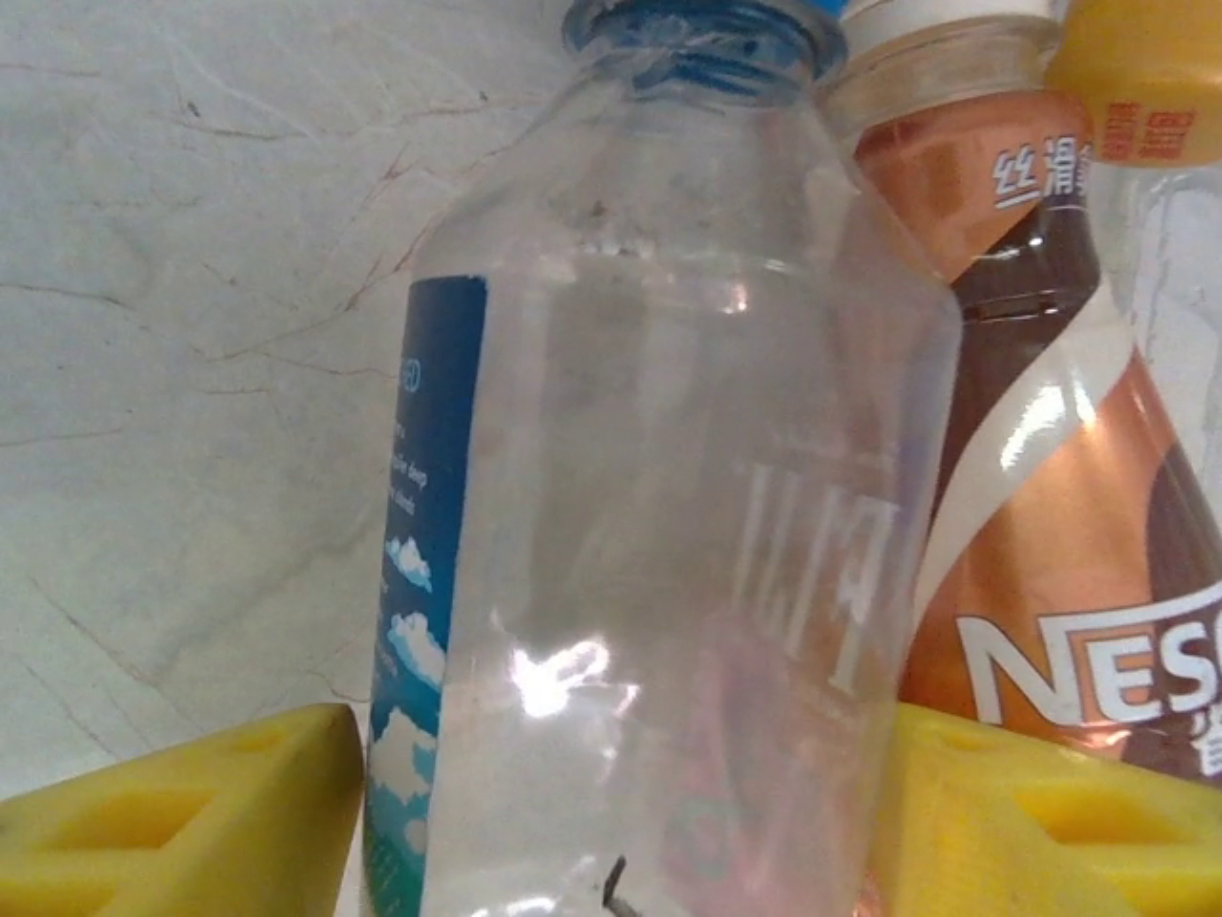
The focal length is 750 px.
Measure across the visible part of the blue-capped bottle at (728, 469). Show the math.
Actual size ≈ 5.7 cm
Opposite edges: (396, 438), (932, 488)
Apparent size = √((932 − 396)² + (488 − 438)²) = 538 px
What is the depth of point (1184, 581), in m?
0.09
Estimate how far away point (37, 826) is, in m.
0.06
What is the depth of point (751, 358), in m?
0.07
